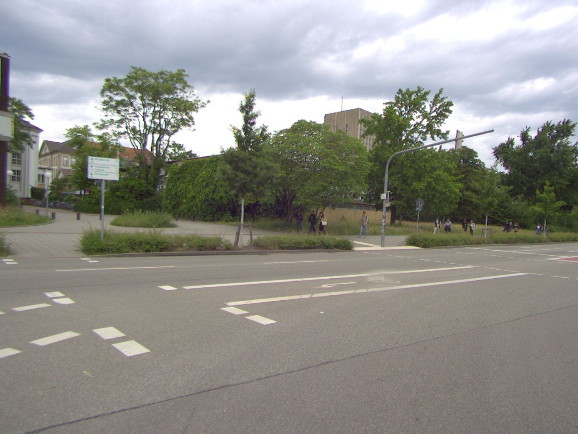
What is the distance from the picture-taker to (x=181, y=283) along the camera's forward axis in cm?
827

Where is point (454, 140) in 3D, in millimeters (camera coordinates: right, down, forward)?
(8198, -3666, 18625)

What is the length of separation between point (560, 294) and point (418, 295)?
357 cm

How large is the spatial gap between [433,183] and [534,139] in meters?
38.6

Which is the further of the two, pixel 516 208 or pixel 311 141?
pixel 516 208

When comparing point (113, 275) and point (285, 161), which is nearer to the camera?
point (113, 275)

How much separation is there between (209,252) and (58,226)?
37.3 ft

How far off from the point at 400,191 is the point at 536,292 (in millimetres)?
27221

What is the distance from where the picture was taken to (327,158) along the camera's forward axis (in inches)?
934

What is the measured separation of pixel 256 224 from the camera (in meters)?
30.3

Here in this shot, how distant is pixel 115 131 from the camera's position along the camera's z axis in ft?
147

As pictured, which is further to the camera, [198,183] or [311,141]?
[198,183]

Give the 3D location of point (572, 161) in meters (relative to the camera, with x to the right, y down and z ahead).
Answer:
(48.97, -9.13, 64.91)

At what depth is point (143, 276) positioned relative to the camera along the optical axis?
9161 millimetres

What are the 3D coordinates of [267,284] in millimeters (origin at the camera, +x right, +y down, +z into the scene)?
(-504, 1516, 8677)

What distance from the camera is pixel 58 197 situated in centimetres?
6070

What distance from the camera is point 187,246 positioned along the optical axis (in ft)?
51.2

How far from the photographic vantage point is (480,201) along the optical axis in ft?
98.1

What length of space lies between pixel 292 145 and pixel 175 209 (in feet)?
59.3

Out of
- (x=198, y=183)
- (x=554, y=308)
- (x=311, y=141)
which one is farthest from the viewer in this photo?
(x=198, y=183)

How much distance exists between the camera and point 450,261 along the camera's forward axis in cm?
1547

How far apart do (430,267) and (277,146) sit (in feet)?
51.7

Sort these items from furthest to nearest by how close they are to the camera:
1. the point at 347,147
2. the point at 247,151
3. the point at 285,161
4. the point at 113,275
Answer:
the point at 347,147, the point at 285,161, the point at 247,151, the point at 113,275
